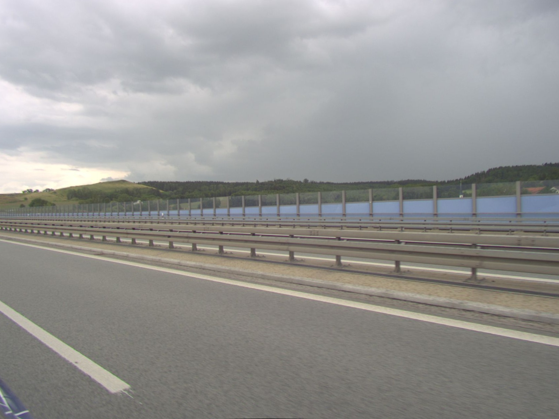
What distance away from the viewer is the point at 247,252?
10.6 metres

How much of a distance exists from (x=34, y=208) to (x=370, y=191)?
2831 inches

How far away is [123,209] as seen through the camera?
4468 cm

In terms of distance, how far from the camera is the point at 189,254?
10.5 meters

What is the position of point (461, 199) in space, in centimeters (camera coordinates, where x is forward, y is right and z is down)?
(1978, 1017, -55)

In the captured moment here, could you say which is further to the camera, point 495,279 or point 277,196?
point 277,196

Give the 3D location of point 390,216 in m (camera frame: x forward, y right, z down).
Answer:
(22.36, 7.02, 0.41)

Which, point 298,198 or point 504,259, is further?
point 298,198

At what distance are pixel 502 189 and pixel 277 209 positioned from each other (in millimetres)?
15274

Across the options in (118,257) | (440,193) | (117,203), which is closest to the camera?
(118,257)

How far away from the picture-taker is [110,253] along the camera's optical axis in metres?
12.4

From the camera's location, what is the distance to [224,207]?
32525 millimetres

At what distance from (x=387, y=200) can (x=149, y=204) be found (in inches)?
1139

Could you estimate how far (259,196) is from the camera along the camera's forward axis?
29.4 metres

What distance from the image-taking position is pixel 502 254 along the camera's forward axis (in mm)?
5551

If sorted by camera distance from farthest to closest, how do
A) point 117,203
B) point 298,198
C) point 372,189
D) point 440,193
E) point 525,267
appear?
point 117,203 → point 298,198 → point 372,189 → point 440,193 → point 525,267

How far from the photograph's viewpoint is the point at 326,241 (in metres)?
7.57

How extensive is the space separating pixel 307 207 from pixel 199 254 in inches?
657

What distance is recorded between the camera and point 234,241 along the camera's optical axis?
944 centimetres

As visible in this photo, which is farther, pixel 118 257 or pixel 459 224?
pixel 459 224

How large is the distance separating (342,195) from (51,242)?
1747 centimetres

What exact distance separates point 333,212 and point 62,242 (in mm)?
16695

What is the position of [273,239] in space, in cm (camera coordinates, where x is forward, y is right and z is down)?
(857, -16, 70)
